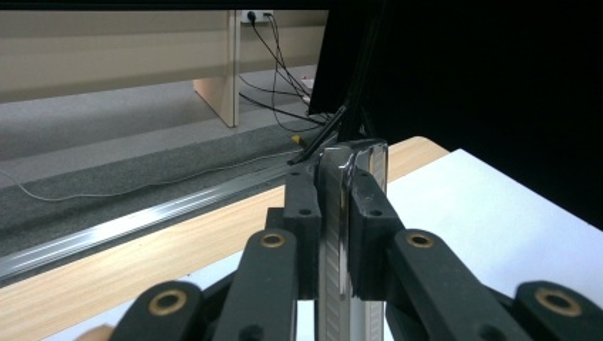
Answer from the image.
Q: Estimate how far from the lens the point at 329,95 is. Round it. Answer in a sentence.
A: The depth at the point at 329,95 is 1.6 meters.
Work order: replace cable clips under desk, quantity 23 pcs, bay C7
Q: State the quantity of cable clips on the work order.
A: The work order lists 23 pcs of cable clips.
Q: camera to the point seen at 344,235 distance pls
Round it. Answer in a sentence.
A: Relative to the camera, the point seen at 344,235 sits at a depth of 0.1 meters.
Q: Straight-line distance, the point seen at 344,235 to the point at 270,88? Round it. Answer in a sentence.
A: Going straight from the point seen at 344,235 to the point at 270,88 covers 2.3 meters.
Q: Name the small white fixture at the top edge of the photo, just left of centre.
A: a power outlet
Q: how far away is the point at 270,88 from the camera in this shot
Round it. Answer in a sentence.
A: The z-distance from the camera to the point at 270,88 is 2.3 meters.
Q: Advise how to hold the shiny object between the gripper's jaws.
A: Grip gently and keep it upright
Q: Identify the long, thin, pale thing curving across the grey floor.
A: a cable
